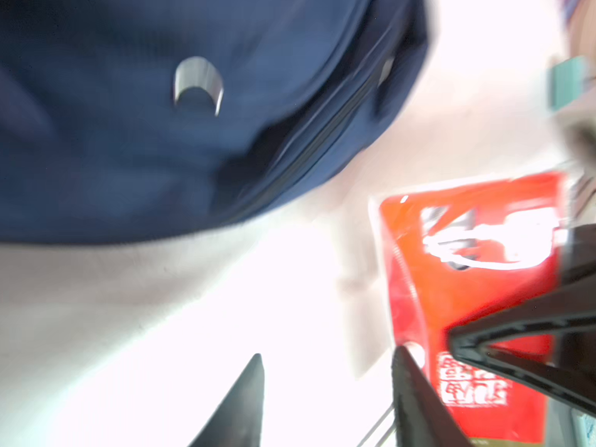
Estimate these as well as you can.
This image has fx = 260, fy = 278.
wrist view, fingers at the red packet at 473,240, up or down? Use a full sentence.
To point right at the red packet at 473,240, the image-frame shift for the gripper is up.
In the direction the gripper is pointing, how far off is the red packet at 473,240? Use a full sentence.
The forward offset of the red packet at 473,240 from the gripper's fingertips along the gripper's pointing direction is 1.9 inches.
sideways move needed to align with the red packet at 473,240? Use a full sentence.
In the left-right direction, the red packet at 473,240 is displaced from the claw by 3.0 inches to the right.
